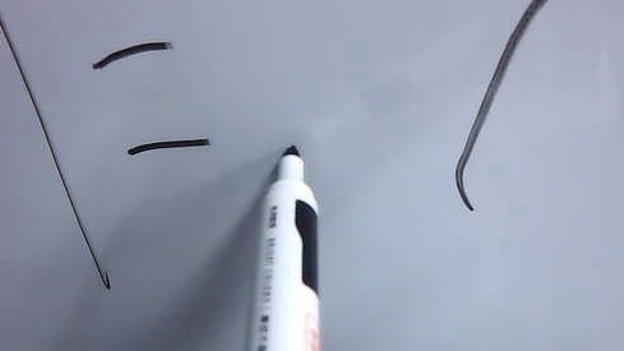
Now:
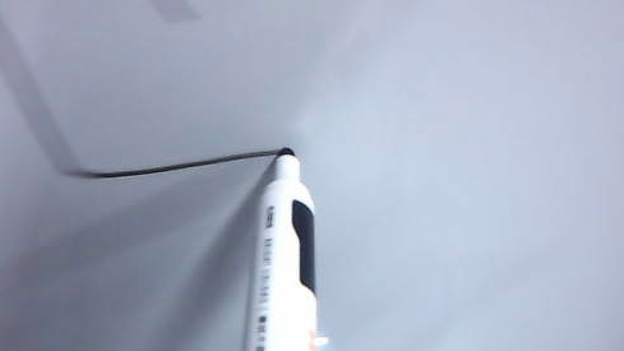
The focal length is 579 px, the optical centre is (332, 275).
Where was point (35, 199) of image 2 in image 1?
hidden
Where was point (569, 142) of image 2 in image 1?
out of view
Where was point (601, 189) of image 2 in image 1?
out of view
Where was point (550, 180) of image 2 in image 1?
out of view
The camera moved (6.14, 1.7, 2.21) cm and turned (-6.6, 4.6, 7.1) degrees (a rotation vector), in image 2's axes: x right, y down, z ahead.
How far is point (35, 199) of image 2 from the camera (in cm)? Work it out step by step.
In image 1: hidden, so can't triangulate
Depth ≈ 19.5 cm
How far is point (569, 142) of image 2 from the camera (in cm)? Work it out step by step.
In image 1: out of view, so can't triangulate
Depth ≈ 15.3 cm
